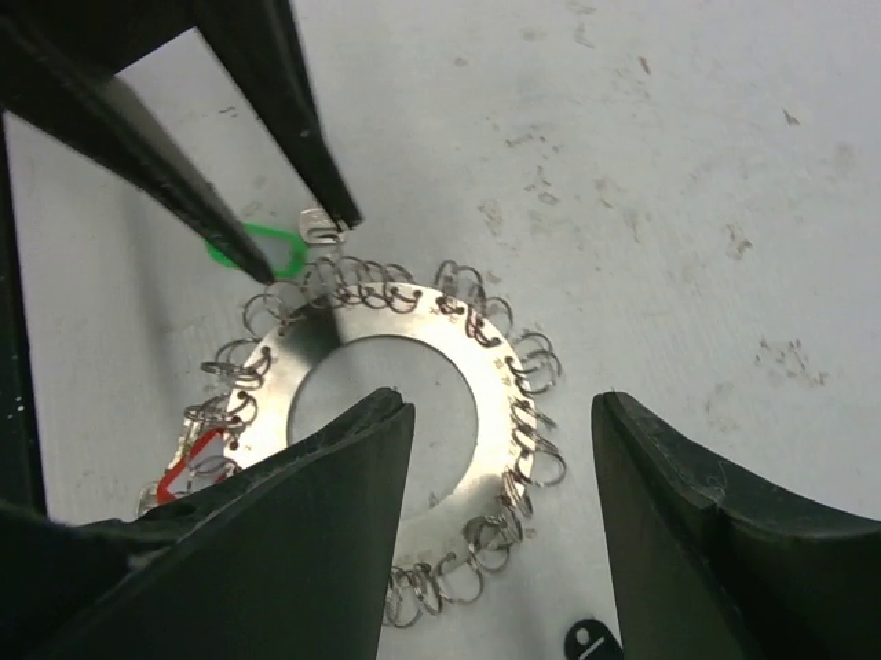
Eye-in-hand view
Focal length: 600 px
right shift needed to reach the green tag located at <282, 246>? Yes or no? No.
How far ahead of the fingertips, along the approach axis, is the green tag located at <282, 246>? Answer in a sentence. The gripper's remaining advance to be level with the green tag located at <282, 246> is 14.1 centimeters.
